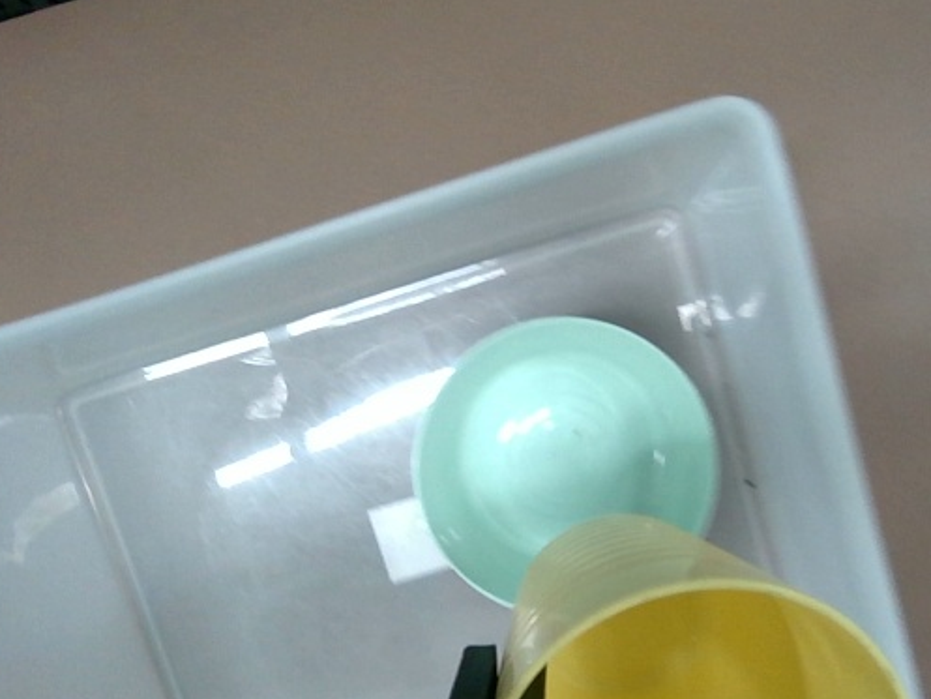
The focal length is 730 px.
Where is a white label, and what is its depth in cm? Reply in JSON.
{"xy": [401, 542], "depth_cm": 33.9}
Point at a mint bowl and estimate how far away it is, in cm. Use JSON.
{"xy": [566, 450], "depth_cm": 33.3}
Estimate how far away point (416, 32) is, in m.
0.315
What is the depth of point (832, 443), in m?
0.238
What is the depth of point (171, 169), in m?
0.322
